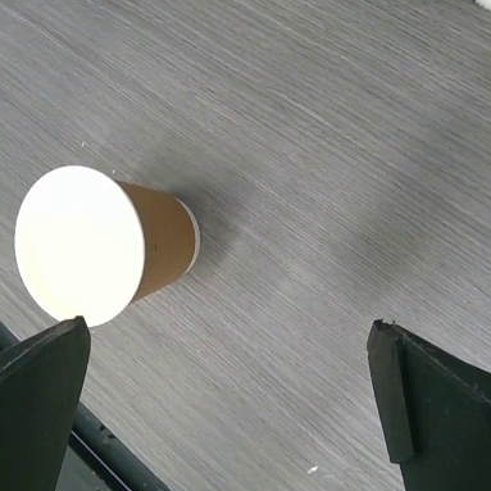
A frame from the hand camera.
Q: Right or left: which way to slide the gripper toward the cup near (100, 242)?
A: left
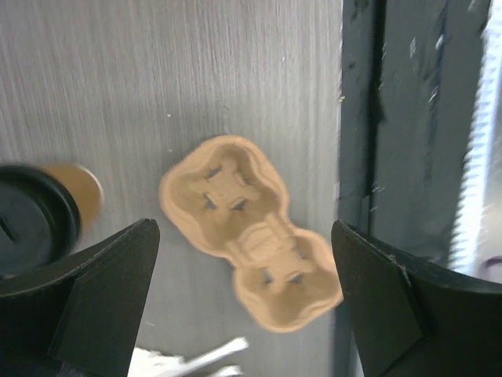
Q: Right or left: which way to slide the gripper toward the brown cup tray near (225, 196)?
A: left
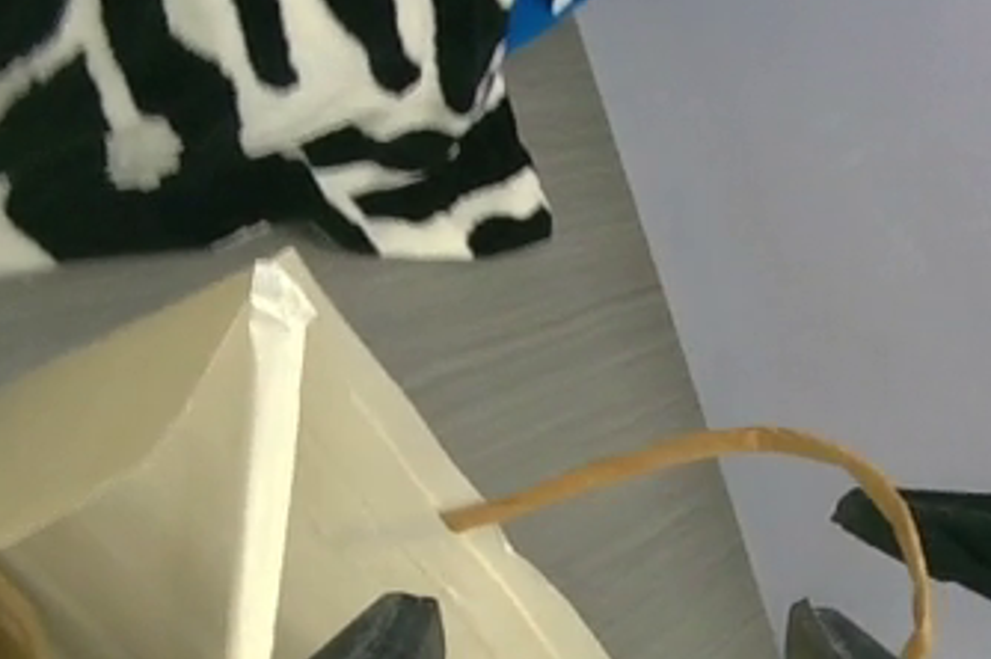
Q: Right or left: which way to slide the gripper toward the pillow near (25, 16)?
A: left
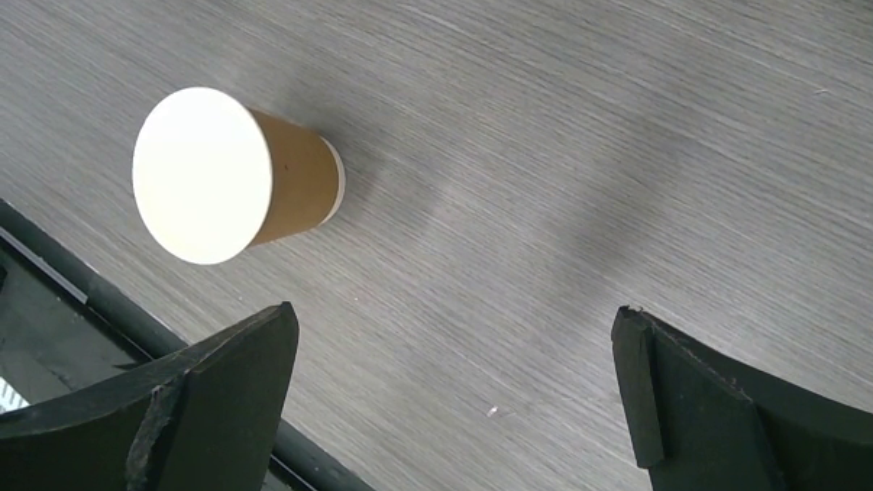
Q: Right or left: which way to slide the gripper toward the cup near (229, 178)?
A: left
